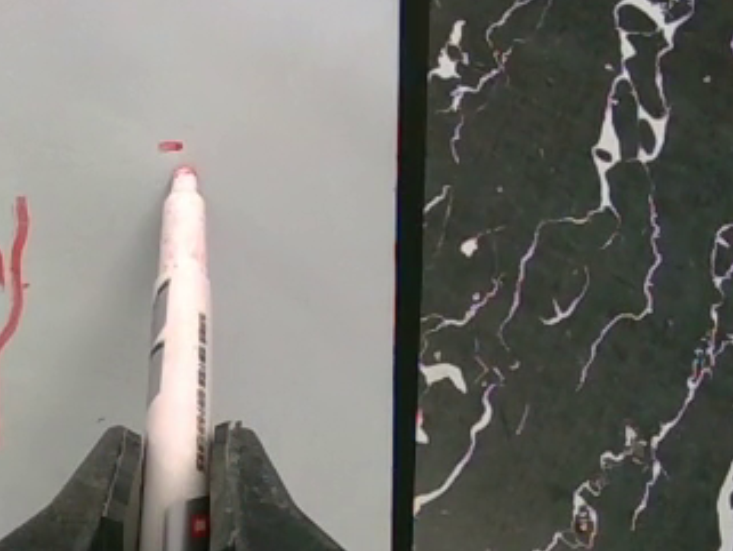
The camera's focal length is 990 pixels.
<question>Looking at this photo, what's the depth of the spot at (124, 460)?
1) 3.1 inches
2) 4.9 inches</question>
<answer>2)</answer>
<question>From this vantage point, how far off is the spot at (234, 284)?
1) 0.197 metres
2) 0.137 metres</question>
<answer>1)</answer>
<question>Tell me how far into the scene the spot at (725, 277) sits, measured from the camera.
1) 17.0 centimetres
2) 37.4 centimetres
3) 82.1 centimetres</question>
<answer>2)</answer>
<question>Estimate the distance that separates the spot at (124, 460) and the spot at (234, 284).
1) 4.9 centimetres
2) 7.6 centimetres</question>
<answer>2)</answer>
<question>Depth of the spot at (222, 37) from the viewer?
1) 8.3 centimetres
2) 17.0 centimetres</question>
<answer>2)</answer>
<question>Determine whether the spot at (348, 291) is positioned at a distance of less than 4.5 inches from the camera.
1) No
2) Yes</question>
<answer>1)</answer>
